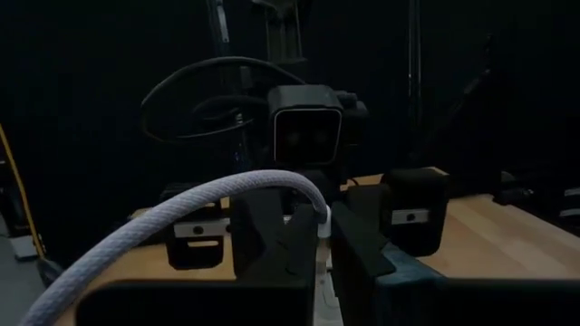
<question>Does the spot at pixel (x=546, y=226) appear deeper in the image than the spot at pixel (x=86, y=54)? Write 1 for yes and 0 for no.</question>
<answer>0</answer>
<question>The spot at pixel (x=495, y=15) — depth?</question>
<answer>19.0 in</answer>
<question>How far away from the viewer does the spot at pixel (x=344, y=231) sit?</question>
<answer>3.1 in</answer>
